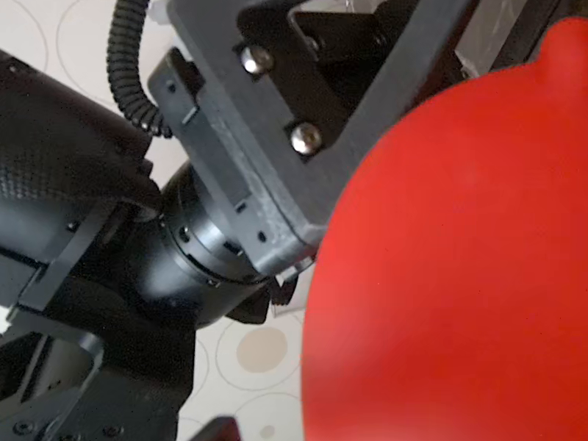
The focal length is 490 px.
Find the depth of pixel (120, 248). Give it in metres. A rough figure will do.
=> Seen from the camera, pixel (120, 248) lies at a depth of 0.23 meters.
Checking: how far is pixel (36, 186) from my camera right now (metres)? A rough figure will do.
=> Along the camera's viewing axis, pixel (36, 186) is 0.19 meters out.
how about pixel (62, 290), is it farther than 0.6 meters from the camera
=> No
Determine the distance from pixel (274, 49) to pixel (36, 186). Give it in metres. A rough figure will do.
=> Going straight from pixel (274, 49) to pixel (36, 186) covers 0.10 meters.
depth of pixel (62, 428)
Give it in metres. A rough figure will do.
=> Seen from the camera, pixel (62, 428) lies at a depth of 0.22 meters.
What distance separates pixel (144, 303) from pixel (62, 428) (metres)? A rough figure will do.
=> A string stretched from pixel (144, 303) to pixel (62, 428) would measure 0.05 meters.
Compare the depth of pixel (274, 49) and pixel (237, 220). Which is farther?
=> In terms of distance to the camera, between pixel (274, 49) and pixel (237, 220) the larger belongs to pixel (237, 220).
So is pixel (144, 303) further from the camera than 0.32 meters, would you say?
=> No
